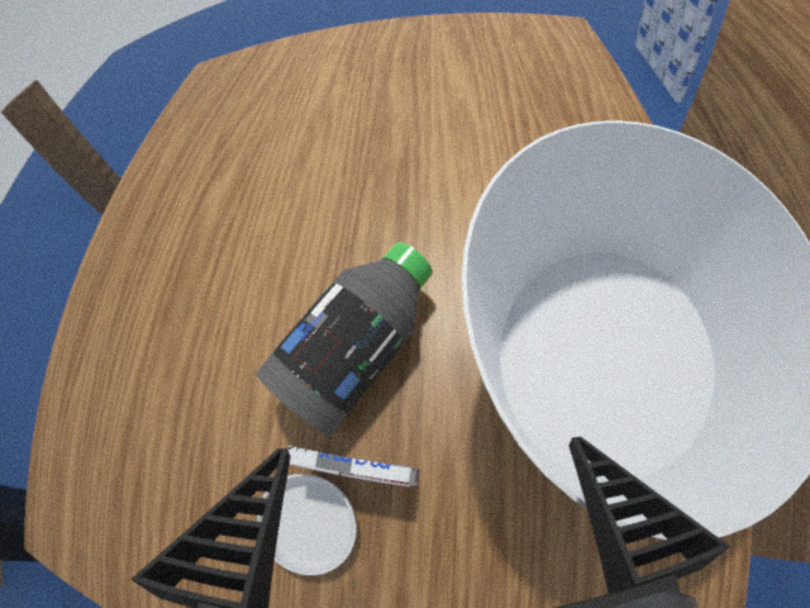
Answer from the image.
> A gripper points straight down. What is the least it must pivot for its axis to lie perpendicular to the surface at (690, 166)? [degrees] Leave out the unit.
80
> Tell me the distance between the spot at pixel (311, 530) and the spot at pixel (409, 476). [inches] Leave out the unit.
3.2
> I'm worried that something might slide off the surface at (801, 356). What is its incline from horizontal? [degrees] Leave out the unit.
79
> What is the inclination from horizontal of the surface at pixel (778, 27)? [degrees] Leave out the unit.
90
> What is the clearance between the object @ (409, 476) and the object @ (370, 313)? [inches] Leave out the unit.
0.4
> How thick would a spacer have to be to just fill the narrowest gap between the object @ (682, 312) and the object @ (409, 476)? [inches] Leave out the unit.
2.0
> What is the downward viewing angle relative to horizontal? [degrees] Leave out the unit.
64
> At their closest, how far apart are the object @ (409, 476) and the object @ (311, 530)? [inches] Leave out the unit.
0.2
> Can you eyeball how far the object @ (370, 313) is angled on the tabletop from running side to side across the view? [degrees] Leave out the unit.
52
